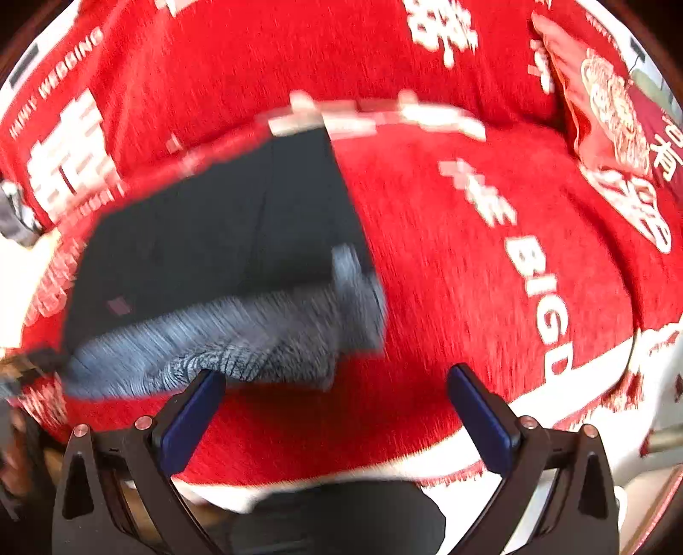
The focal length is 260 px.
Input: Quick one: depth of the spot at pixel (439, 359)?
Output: 160 mm
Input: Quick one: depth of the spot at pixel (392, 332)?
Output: 170 mm
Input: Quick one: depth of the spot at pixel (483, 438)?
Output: 72 mm
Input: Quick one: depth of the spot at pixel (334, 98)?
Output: 369 mm
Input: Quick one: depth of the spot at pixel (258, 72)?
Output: 306 mm
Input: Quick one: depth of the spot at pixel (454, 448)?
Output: 134 mm
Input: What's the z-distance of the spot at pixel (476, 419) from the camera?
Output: 80 mm
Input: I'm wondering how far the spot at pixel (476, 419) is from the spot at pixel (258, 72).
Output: 499 mm
